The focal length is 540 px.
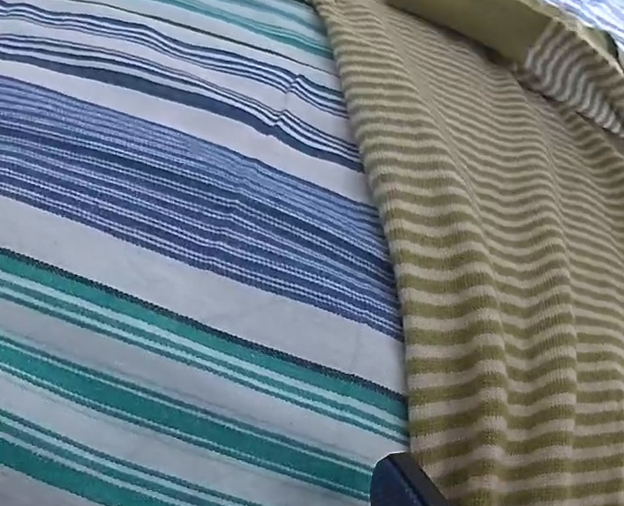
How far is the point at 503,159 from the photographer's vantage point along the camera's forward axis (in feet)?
0.754

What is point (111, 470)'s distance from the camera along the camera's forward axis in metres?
0.105

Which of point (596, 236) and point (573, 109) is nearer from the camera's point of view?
point (596, 236)

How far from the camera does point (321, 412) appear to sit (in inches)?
5.13

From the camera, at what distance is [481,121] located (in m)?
0.245

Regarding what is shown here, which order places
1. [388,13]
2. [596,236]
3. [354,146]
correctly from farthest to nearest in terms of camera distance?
[388,13] > [596,236] > [354,146]

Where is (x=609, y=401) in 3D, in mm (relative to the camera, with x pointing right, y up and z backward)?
(106, -46, -163)

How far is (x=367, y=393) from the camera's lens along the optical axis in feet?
0.451

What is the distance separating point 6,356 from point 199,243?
58 millimetres

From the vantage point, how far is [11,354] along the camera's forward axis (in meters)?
0.107

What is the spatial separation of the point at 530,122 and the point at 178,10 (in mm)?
180

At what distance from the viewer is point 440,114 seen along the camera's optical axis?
0.763 ft

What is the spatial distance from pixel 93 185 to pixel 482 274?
117 millimetres

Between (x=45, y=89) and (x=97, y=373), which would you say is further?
(x=45, y=89)

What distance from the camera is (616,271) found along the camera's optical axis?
21.8 cm

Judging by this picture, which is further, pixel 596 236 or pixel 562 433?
pixel 596 236

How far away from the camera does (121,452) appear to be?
10.8cm

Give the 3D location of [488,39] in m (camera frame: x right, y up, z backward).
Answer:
(0.110, 0.123, -0.292)

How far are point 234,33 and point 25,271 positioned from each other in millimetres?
149

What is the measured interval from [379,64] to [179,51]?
85 mm

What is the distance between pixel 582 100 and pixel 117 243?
0.283m

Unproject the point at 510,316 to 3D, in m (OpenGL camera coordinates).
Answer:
(0.065, -0.019, -0.169)

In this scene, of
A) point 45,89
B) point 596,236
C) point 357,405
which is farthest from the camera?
point 596,236
